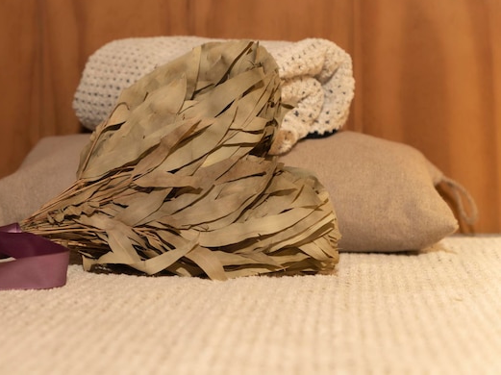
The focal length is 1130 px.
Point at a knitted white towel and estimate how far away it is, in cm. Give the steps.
Position in the image: (294, 62)
Edges: (83, 71), (354, 88)
Apparent span = √((354 - 83)² + (88 - 71)²) = 272 px
True span ≈ 27.4 cm
Depth = focal length × true span / apparent span = 1130 × 27.4 / 272 = 113.8 cm
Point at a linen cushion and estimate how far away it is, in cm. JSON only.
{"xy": [340, 162], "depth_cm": 106.6}
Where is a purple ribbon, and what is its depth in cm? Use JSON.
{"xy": [0, 275], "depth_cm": 84.2}
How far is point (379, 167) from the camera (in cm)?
105.9
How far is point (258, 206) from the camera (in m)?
0.919
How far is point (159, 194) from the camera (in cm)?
90.1
